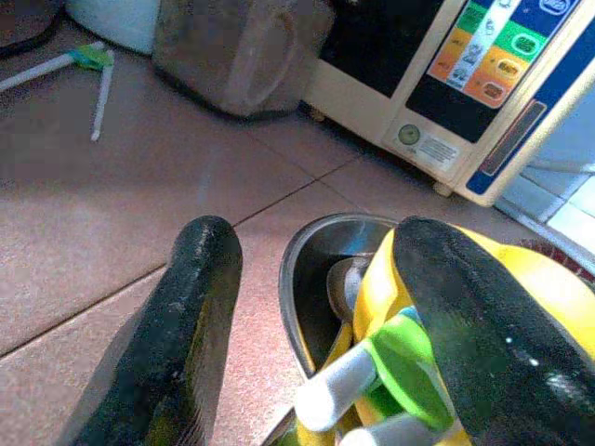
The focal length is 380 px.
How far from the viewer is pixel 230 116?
315 mm

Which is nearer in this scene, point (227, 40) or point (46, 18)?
point (227, 40)

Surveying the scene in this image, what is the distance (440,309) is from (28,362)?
124 millimetres

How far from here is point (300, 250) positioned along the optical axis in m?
0.17

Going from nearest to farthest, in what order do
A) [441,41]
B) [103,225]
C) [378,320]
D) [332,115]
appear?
[378,320] < [103,225] < [441,41] < [332,115]

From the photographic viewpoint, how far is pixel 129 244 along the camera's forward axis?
0.17m

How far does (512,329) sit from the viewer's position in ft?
0.20

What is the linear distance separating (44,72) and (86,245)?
155mm

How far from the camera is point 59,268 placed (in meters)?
0.15

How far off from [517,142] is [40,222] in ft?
1.10

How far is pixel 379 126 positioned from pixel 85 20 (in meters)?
0.27

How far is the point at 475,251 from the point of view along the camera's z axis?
0.266 ft

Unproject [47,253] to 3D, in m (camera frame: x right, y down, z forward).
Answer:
(-0.102, 0.013, 0.150)

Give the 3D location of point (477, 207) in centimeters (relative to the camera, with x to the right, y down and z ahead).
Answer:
(18.8, -1.5, 40.0)

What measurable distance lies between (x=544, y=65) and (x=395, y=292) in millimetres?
262

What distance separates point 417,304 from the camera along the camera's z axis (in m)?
0.09

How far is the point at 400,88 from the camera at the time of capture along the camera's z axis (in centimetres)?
32.8

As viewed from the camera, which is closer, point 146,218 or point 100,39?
point 146,218

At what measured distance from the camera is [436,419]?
0.285 feet

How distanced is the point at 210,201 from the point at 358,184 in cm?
14.3

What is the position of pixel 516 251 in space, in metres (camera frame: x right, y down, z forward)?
(0.115, 0.016, 0.200)

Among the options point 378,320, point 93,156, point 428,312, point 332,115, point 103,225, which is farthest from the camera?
point 332,115
